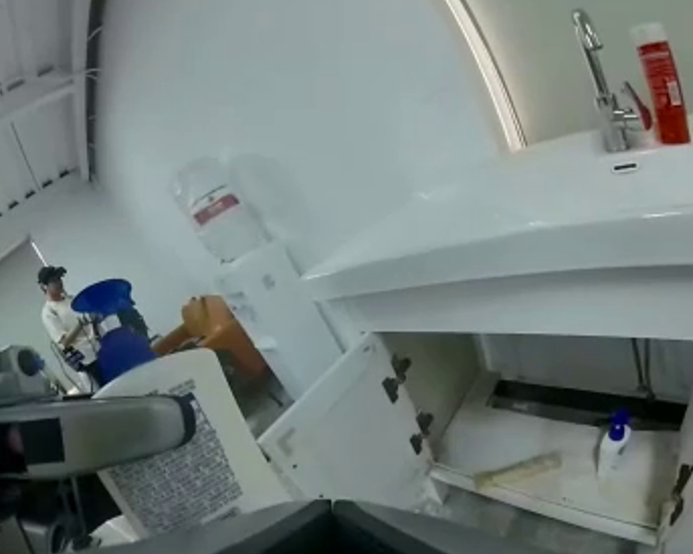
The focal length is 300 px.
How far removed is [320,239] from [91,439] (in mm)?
1229

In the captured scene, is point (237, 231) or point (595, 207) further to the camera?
point (237, 231)

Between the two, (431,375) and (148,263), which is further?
(148,263)

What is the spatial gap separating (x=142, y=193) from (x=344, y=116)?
7.008ft

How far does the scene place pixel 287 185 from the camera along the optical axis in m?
1.262

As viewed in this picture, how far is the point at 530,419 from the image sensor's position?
66.9 cm

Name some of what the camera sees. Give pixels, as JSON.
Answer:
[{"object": "red tube", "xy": [661, 83]}, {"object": "tap", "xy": [617, 124]}]

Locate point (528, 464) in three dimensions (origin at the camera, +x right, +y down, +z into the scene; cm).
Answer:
(42.8, 40.8, 55.7)

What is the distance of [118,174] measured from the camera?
2462 mm

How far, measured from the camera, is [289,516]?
0.076 metres

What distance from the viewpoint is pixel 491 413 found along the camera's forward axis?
2.453 ft

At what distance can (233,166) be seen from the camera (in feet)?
4.632

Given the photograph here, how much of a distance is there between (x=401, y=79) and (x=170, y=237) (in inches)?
87.72

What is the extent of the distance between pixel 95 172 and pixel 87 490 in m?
4.038

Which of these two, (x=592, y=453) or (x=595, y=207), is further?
(x=592, y=453)

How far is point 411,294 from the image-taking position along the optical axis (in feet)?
1.454

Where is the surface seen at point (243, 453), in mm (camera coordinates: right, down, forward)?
(-55, 91, 137)

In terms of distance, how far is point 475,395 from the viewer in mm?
836
